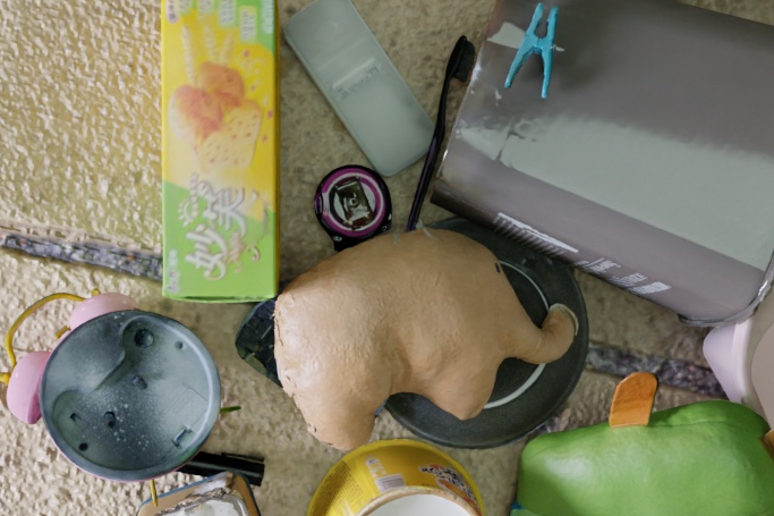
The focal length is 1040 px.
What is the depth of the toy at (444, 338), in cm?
72.5
